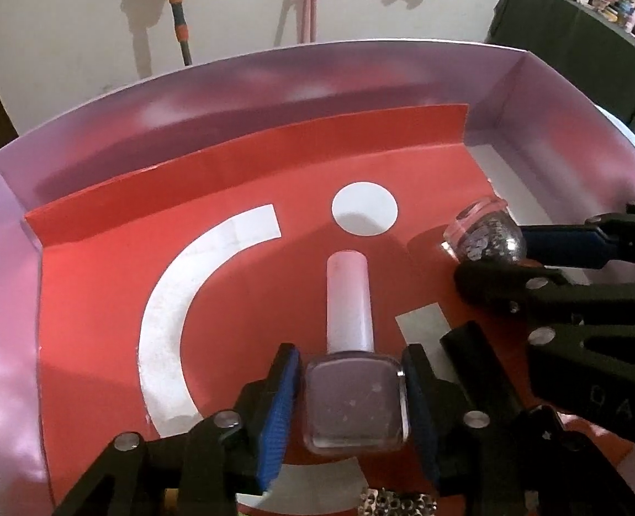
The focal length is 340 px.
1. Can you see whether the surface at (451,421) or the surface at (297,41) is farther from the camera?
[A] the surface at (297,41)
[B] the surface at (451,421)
[A]
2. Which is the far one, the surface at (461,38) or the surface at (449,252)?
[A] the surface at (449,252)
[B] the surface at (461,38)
[B]
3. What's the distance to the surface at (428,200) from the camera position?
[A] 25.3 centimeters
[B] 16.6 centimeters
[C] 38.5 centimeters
[B]
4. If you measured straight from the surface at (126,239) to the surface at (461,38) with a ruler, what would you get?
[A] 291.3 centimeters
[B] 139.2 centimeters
[B]
